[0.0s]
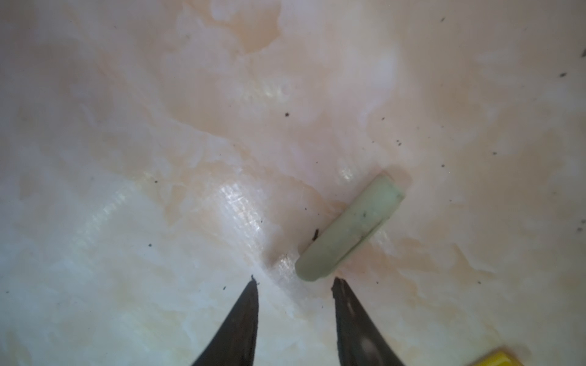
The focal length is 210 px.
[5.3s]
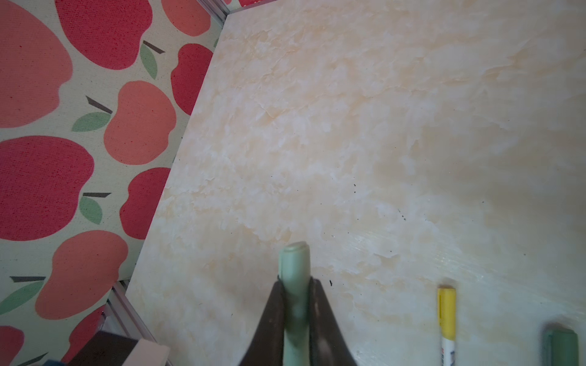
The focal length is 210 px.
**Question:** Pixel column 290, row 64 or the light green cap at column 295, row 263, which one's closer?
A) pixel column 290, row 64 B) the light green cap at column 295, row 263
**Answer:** B

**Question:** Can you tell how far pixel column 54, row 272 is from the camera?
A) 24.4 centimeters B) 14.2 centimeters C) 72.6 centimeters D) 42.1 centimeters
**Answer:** D

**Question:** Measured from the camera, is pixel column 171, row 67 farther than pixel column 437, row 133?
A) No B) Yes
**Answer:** B

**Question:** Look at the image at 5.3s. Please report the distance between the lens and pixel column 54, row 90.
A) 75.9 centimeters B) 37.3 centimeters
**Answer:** B

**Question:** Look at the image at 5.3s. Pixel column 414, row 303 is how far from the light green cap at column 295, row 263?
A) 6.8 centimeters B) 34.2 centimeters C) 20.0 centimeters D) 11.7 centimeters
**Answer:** C

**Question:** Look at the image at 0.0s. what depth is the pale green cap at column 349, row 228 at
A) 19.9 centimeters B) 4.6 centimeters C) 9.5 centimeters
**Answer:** C

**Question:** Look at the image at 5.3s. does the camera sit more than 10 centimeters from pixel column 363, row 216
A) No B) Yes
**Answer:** B

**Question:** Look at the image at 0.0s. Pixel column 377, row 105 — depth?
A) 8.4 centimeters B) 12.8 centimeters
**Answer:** A

